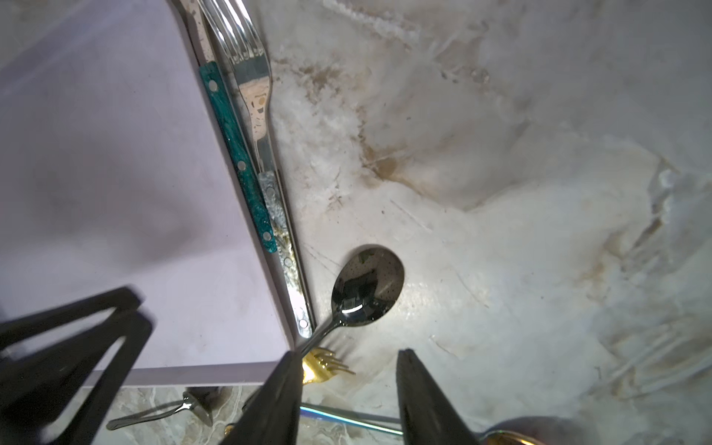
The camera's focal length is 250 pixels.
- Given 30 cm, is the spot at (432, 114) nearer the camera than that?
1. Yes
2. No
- 1.
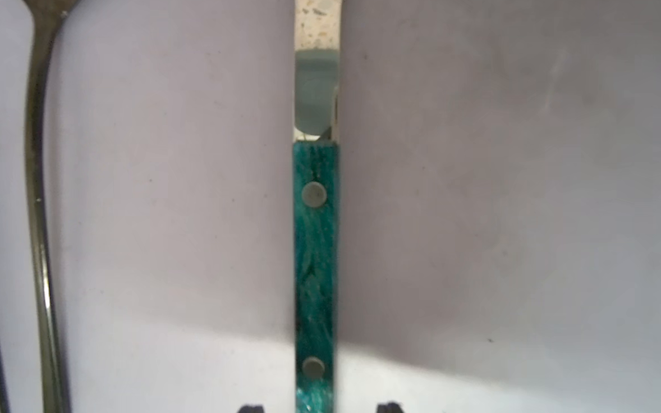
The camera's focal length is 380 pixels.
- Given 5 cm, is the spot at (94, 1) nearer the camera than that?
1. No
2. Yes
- 1.
